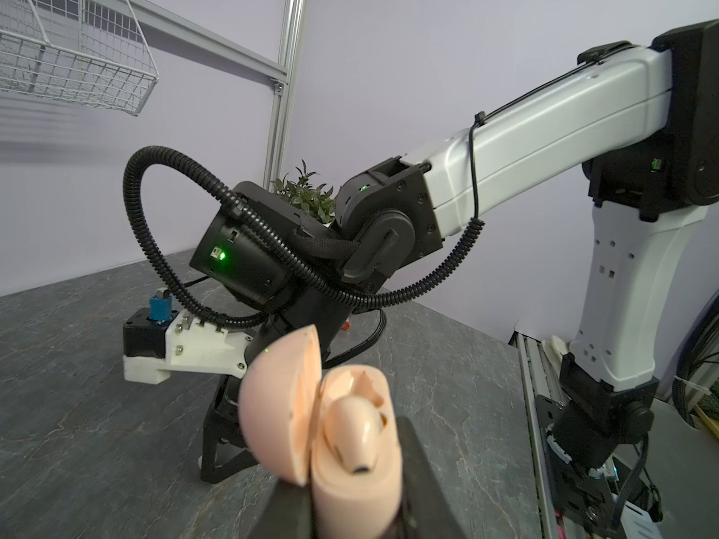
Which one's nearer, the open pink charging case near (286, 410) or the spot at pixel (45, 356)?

The open pink charging case near (286, 410)

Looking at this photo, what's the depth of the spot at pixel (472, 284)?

About 73.7 cm

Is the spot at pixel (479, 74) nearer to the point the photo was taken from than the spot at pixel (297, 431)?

No

